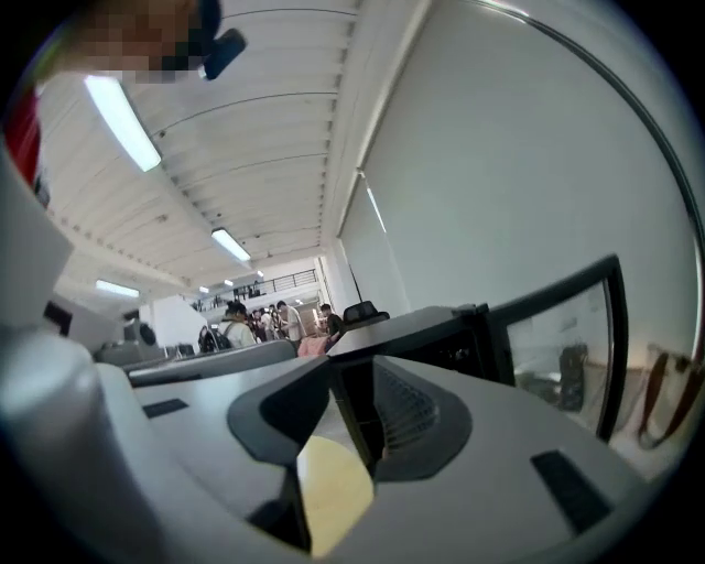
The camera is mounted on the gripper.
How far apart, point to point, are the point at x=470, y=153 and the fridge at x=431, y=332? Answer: About 87.3 cm apart.
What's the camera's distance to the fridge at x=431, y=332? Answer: The fridge at x=431, y=332 sits about 33.1 cm away.
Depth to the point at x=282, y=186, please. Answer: That's 201.8 cm.
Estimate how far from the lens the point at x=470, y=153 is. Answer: 59.3 cm from the camera.
